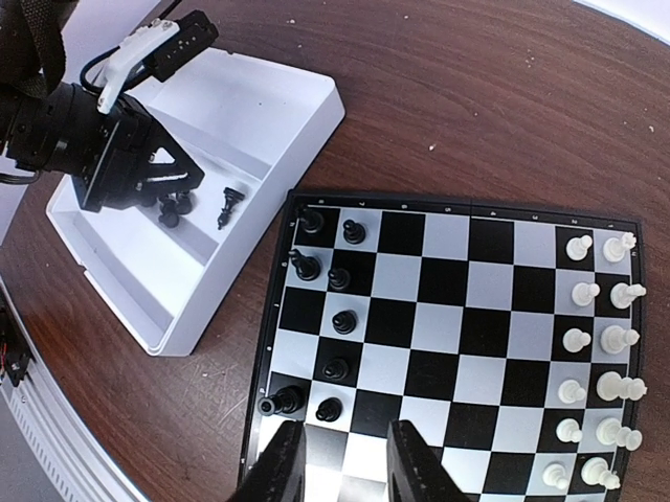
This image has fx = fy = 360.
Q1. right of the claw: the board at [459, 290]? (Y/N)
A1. Y.

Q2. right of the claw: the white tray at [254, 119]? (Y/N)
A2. N.

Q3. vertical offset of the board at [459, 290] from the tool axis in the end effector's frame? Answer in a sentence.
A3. The up/down offset of the board at [459, 290] from the tool axis, in the gripper's frame, is 0.030 meters down.

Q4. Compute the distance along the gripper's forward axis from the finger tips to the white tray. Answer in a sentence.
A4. The gripper's remaining advance to be level with the white tray is 0.289 meters.

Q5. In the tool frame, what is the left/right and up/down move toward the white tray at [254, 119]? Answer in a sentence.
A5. The alignment correction needed for the white tray at [254, 119] in the gripper's frame is 0.087 meters to the left and 0.072 meters up.

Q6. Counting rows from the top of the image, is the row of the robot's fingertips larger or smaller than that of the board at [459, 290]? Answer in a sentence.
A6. The row number is larger for the robot's fingertips.

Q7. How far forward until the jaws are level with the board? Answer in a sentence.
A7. Projected onto the approach axis, the distance from the fingertips to the board comes to 0.135 meters.

